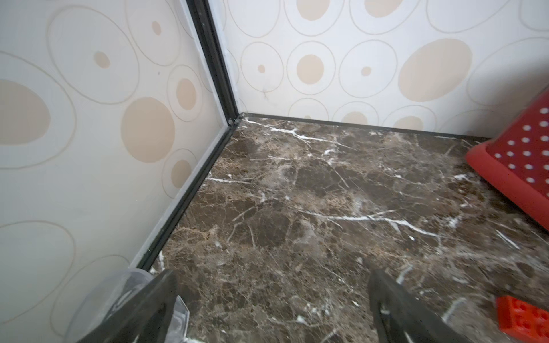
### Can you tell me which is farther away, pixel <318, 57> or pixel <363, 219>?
pixel <318, 57>

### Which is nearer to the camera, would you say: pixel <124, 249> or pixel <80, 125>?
pixel <80, 125>

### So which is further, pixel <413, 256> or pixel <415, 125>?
pixel <415, 125>

